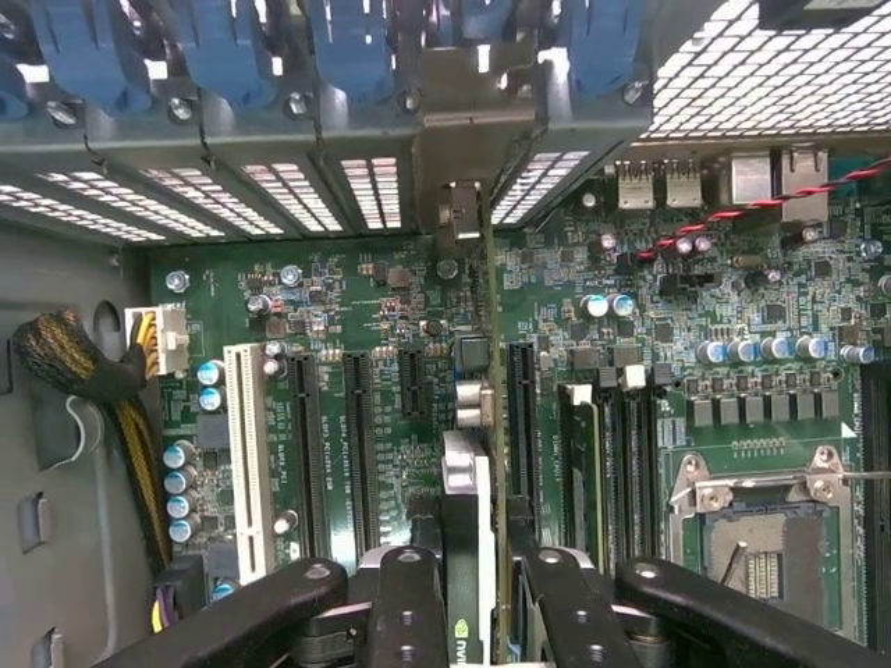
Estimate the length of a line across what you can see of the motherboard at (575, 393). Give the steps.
Actual span ~ 26.6 cm
Endpoints: (191, 367), (862, 414)
Span in the image = sqrt((862 - 191)**2 + (414 - 367)**2) = 673 px
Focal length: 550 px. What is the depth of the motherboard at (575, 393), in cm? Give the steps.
Distance = focal length * actual span / span in the image = 550 * 26.6 / 673 = 21.7 cm
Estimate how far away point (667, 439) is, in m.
0.216
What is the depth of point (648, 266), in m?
0.213
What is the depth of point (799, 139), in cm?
18.0
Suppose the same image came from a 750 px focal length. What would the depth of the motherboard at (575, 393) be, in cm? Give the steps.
Distance = focal length * actual span / span in the image = 750 * 26.6 / 673 = 29.6 cm
